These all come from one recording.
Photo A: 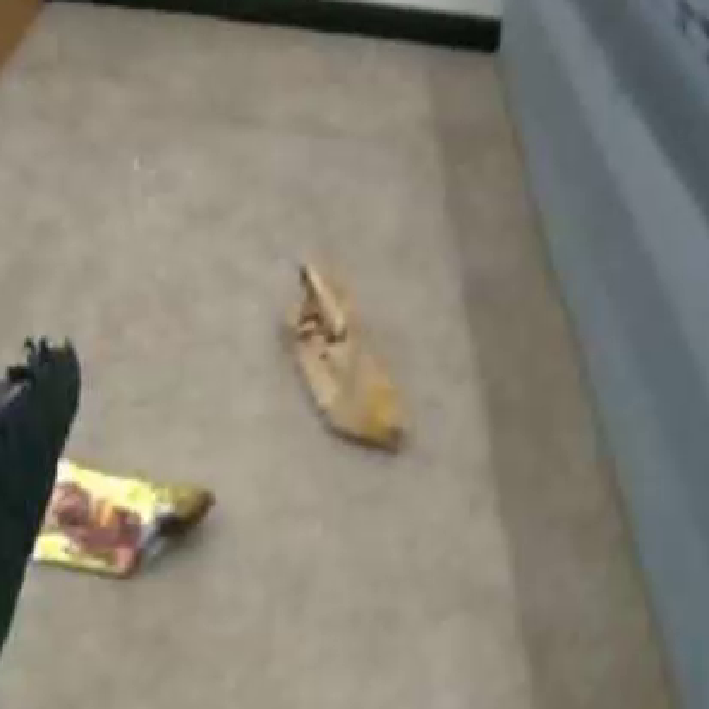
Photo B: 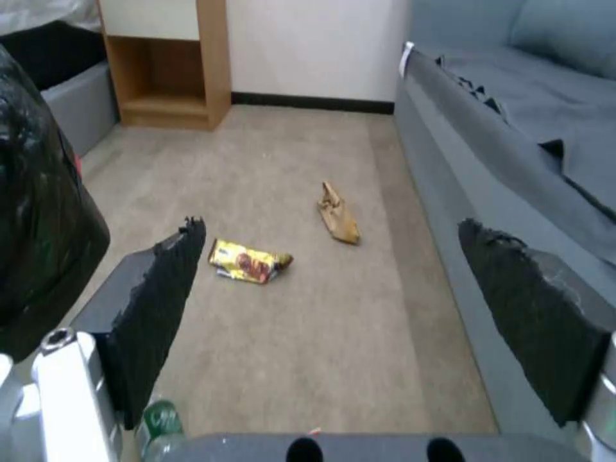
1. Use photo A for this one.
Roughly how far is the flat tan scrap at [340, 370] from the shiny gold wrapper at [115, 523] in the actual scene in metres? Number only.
0.237
